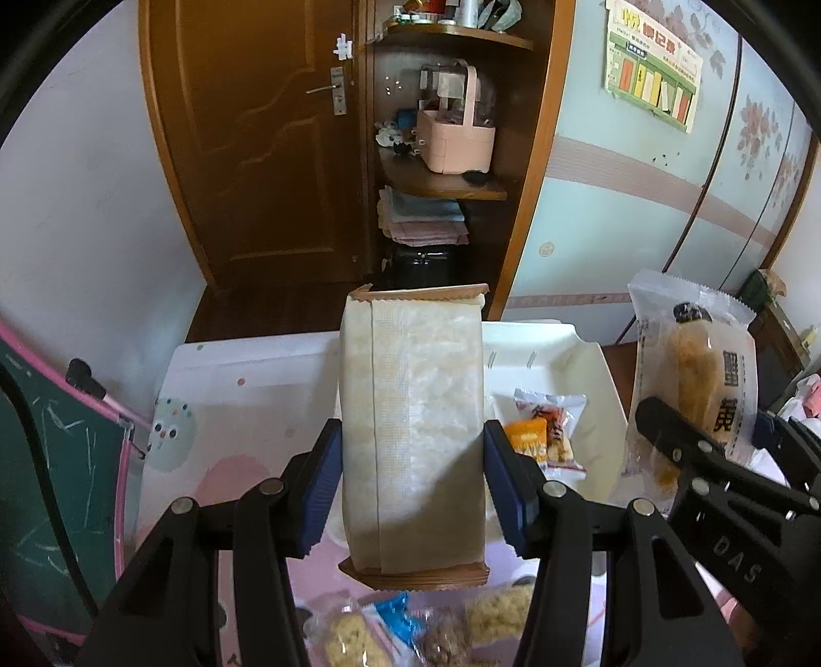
Is the beige packet small enough across to fit a 9 cm opening? Reply YES or NO.
YES.
What's the depth of the cartoon tablecloth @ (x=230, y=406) in this frame? [cm] Leave out the unit.
38.0
Distance of the beige packet from the lens? [cm] Leave out the unit.
10.3
